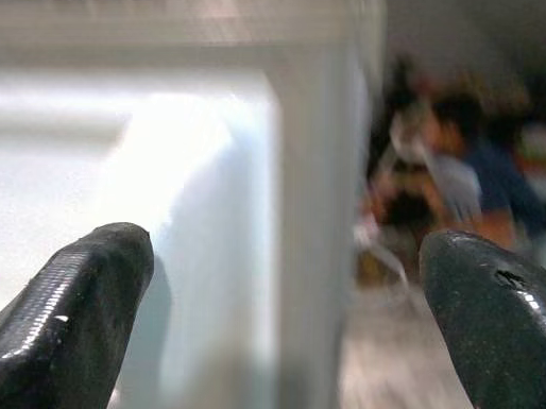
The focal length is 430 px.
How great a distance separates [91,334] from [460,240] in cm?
7.6

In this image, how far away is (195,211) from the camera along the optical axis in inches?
5.16

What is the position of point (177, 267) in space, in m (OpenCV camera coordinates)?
(-0.028, 0.019, 0.127)

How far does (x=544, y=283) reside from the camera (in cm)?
7.2

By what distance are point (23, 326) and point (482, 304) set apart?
0.077 m

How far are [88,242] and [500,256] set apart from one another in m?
0.078

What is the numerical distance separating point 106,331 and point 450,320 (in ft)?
0.227

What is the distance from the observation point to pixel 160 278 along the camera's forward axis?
12.2 cm

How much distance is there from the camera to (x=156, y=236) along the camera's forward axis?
12.2 centimetres

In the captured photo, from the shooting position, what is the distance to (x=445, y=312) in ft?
0.308

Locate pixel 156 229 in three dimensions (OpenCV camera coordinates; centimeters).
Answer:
(-3.4, 0.7, 12.2)

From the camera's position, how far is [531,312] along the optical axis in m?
0.067

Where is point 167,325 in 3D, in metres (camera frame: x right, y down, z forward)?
(-0.032, 0.037, 0.127)

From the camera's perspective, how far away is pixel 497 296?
7.4 cm

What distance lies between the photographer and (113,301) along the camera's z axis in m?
0.076

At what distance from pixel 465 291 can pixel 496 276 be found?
0.40 inches

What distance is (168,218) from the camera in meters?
0.124

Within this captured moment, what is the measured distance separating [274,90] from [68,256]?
10.0 cm
